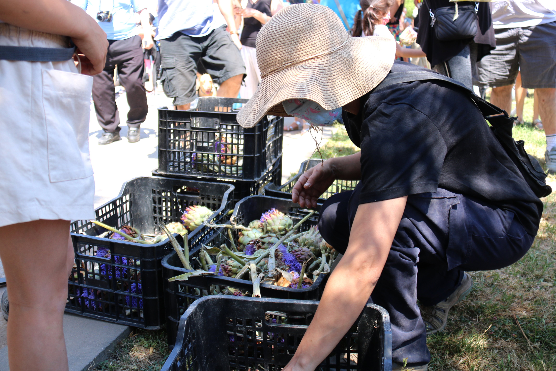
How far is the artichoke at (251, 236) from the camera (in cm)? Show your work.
Edge pixels: (239, 242), (261, 231)
True span ≈ 12.2 cm
Apparent span = √((261 − 239)² + (242 − 231)²) = 25 px
Focal length ≈ 450 px
Distance from the camera = focal length × true span ÷ apparent span = 450 × 12.2 ÷ 25 = 219.6 cm
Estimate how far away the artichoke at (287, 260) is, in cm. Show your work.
Edge pixels: (276, 248), (298, 273)
True span ≈ 14.5 cm
Apparent span = √((298 − 276)² + (273 − 248)²) = 33 px
Distance from the camera = focal length × true span ÷ apparent span = 450 × 14.5 ÷ 33 = 197.7 cm
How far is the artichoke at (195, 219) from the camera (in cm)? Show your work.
Edge pixels: (184, 225), (205, 206)
True span ≈ 15.3 cm
Apparent span = √((205 − 184)² + (225 − 206)²) = 28 px
Distance from the camera = focal length × true span ÷ apparent span = 450 × 15.3 ÷ 28 = 245.9 cm
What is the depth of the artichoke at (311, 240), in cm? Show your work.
Edge pixels: (299, 245), (318, 228)
True span ≈ 12.1 cm
Apparent span = √((318 − 299)² + (245 − 228)²) = 25 px
Distance from the camera = focal length × true span ÷ apparent span = 450 × 12.1 ÷ 25 = 217.8 cm
